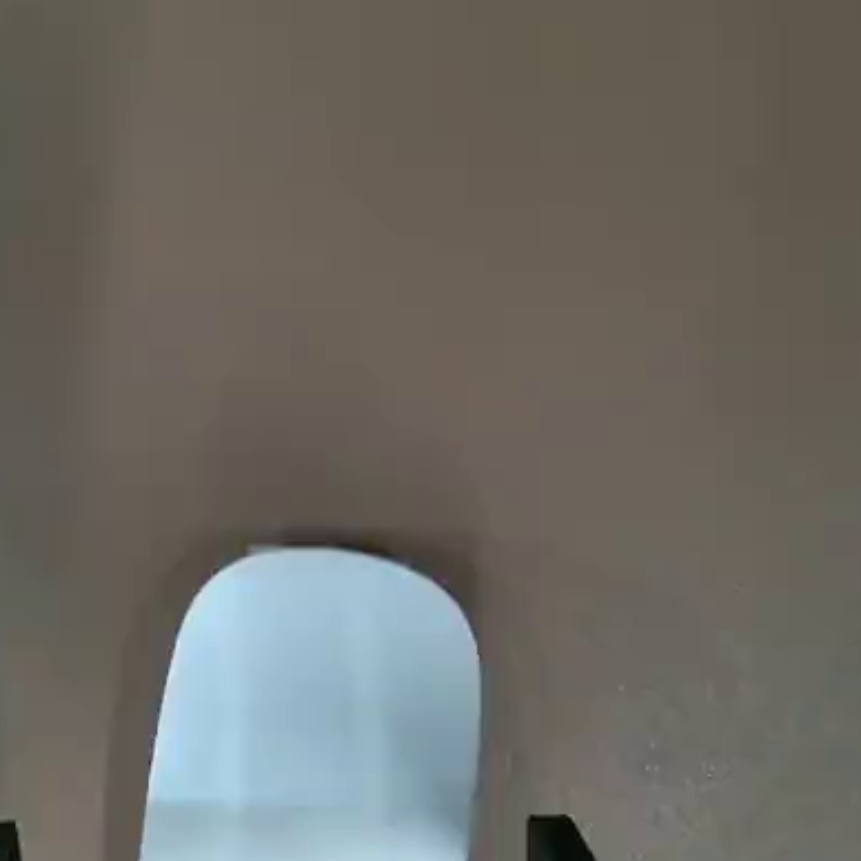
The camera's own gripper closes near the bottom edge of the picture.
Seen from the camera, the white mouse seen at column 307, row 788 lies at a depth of 0.15 m.
